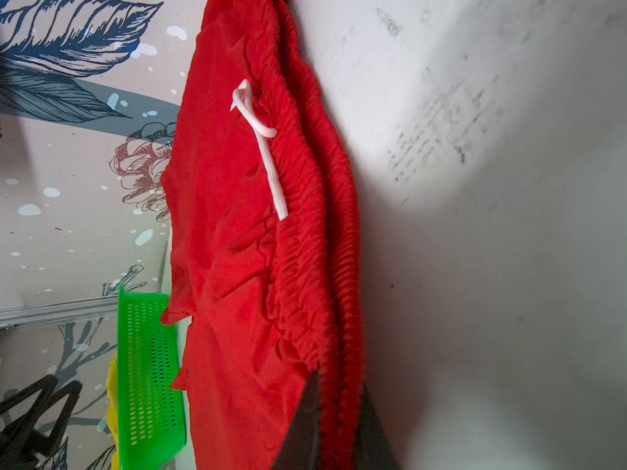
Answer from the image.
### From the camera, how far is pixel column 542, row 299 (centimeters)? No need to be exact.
7 cm

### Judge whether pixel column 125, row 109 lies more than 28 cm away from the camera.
yes

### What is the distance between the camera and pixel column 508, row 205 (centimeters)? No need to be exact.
8 cm

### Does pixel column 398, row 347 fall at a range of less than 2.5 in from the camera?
no

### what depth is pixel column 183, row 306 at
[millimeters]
378 mm

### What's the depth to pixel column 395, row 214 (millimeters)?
114 mm

